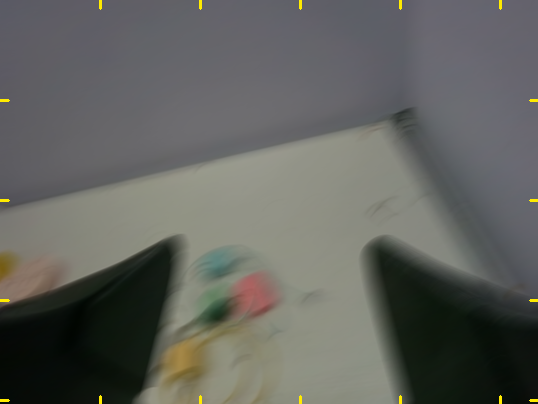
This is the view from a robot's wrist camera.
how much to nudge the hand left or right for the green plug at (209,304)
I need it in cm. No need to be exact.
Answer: 10 cm to the left
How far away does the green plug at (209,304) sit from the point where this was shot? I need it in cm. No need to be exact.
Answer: 49 cm
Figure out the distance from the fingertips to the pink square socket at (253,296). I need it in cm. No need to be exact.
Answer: 38 cm
